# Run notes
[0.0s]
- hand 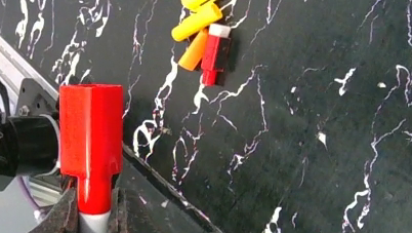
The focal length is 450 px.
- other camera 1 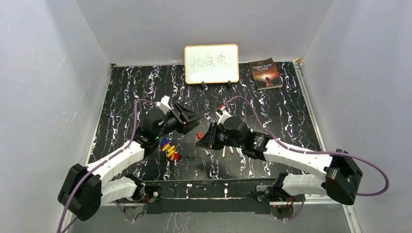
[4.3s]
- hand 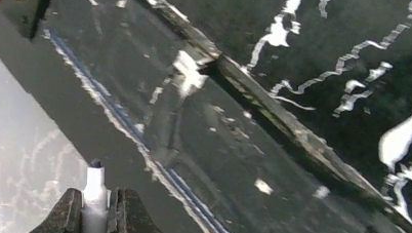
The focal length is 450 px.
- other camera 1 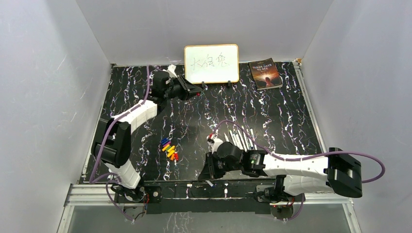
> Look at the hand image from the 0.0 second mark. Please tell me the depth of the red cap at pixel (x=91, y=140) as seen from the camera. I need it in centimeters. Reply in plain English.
Along the camera's viewing axis, the red cap at pixel (x=91, y=140) is 9.8 cm out.
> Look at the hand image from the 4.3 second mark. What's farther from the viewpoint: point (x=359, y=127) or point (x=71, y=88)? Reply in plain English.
Checking point (x=359, y=127) against point (x=71, y=88), the farther from the camera turns out to be point (x=71, y=88).
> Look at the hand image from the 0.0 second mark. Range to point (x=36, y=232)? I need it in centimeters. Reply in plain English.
The depth of point (x=36, y=232) is 9.6 cm.
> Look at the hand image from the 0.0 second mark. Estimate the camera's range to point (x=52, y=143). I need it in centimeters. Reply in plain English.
Point (x=52, y=143) appears at a camera distance of 42.5 cm.
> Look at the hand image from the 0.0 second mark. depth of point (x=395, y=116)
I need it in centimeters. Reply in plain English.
The camera is separated from point (x=395, y=116) by 25.0 cm.
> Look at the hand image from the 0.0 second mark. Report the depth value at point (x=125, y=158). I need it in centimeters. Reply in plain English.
The image puts point (x=125, y=158) at a depth of 39.5 cm.
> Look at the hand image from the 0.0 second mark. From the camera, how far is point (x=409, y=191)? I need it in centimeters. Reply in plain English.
Point (x=409, y=191) sits 24.6 cm from the camera.
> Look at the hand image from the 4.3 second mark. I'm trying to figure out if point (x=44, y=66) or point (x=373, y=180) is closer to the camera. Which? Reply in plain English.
Of point (x=44, y=66) and point (x=373, y=180), nearest the camera position is point (x=373, y=180).
